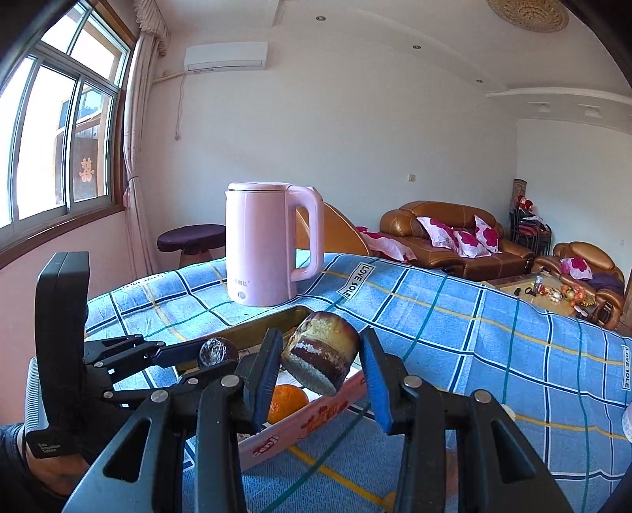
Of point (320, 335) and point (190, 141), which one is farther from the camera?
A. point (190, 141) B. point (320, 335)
A. point (190, 141)

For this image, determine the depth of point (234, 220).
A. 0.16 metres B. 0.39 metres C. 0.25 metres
B. 0.39 metres

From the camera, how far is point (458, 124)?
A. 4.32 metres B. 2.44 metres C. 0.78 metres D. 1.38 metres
B. 2.44 metres

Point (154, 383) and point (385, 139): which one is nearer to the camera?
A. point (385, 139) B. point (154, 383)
B. point (154, 383)

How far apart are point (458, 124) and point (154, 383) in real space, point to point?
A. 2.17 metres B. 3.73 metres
B. 3.73 metres

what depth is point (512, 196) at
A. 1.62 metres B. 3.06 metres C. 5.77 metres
B. 3.06 metres

